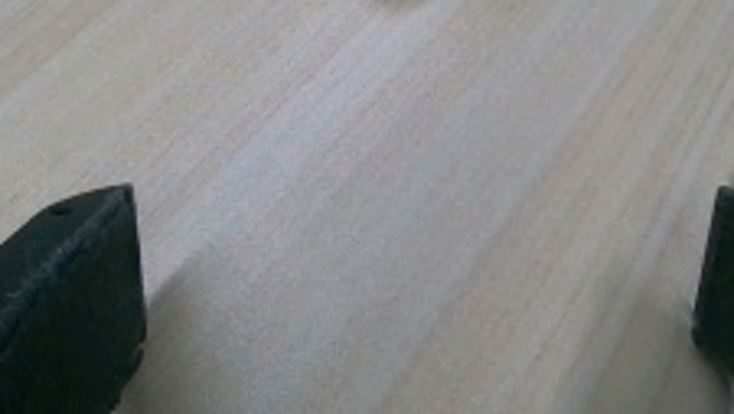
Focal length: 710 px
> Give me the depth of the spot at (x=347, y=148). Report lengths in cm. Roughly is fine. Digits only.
12
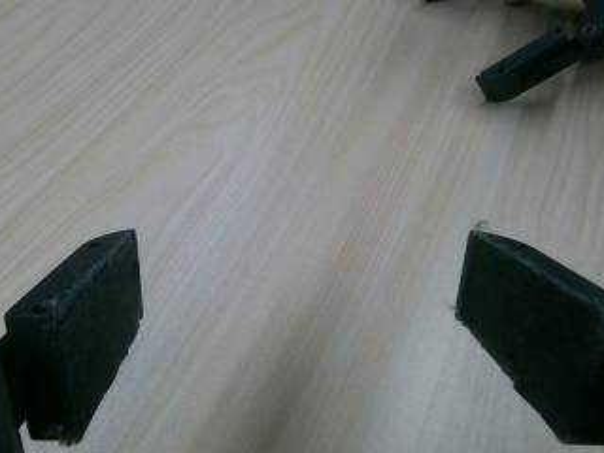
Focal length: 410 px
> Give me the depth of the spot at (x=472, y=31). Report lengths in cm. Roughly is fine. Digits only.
27
